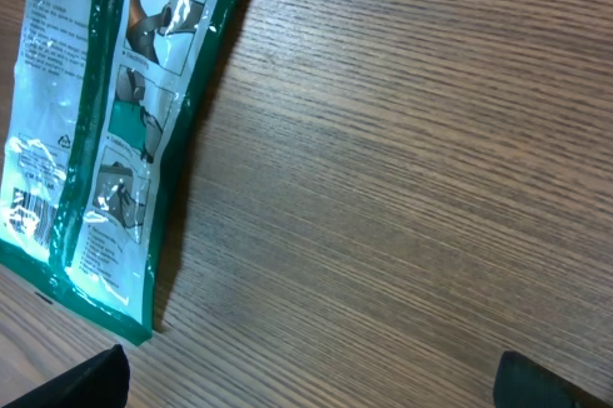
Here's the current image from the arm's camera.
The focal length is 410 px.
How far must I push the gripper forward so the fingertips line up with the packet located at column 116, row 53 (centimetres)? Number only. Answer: 16.2
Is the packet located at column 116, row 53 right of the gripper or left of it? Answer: left
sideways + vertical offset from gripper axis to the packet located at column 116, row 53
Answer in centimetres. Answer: left: 10.5, then up: 6.4
